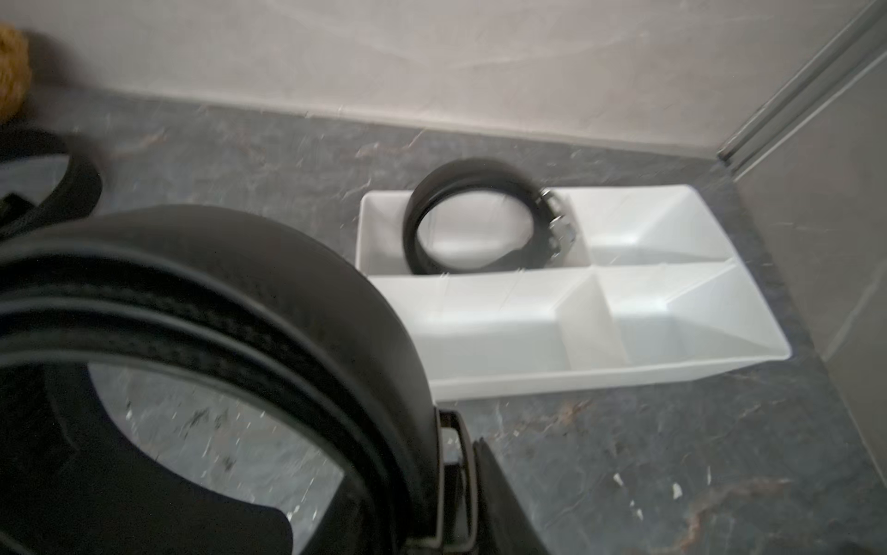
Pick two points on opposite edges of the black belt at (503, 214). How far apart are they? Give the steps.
Physical size ≈ 14.5 cm
Edge pixels: (404, 219), (563, 211)
Size in the image = √((563 − 404)² + (219 − 211)²) = 159 px
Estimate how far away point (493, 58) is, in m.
0.398
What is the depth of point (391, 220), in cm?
30.3
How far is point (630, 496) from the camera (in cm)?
25.1
